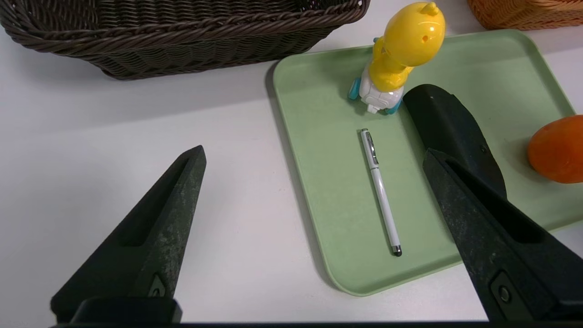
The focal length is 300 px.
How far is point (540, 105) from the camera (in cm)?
39.0
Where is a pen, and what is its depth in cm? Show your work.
Location: (380, 191)
Edge pixels: (363, 128), (398, 256)
Size in the image = sqrt((398 - 363)^2 + (256 - 128)^2) = 133 px
Real size ≈ 13.9 cm
Depth = focal length * real size / size in the image = 300 * 13.9 / 133 = 31.4 cm
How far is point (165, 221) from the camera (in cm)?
8.0
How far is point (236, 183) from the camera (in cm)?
29.6
